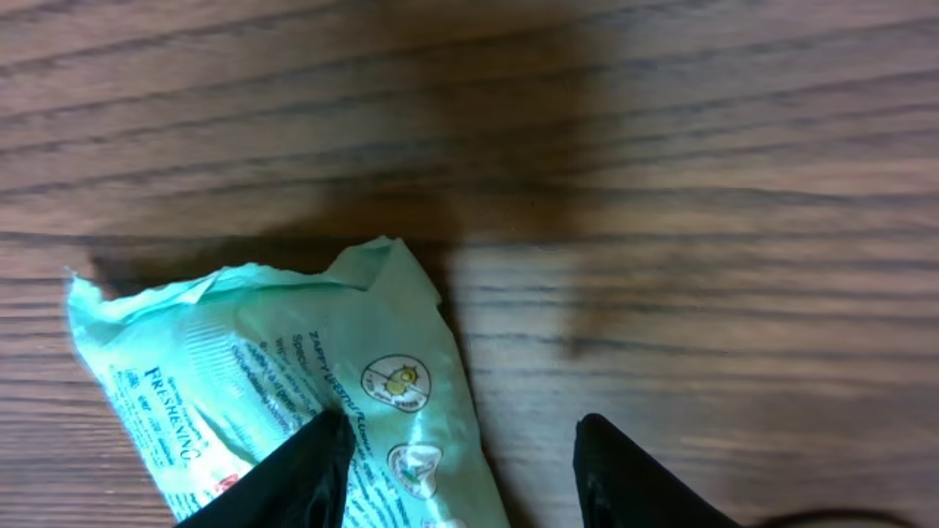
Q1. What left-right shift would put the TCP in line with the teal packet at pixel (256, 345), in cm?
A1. Left 3.9cm.

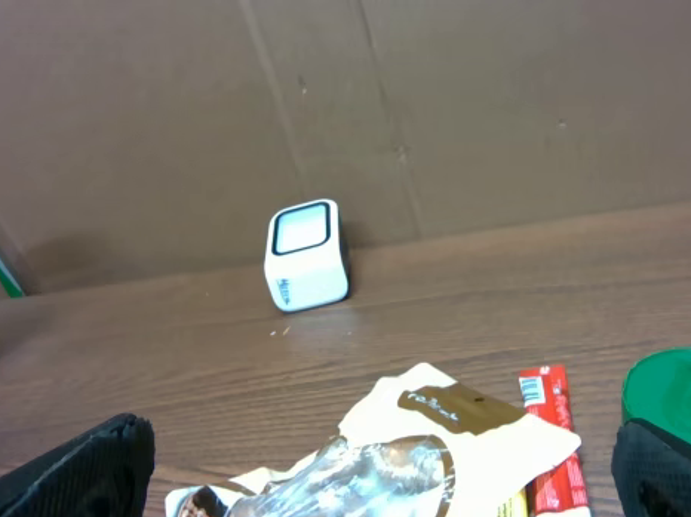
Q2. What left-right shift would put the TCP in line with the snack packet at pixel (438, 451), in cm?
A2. Right 3.0cm.

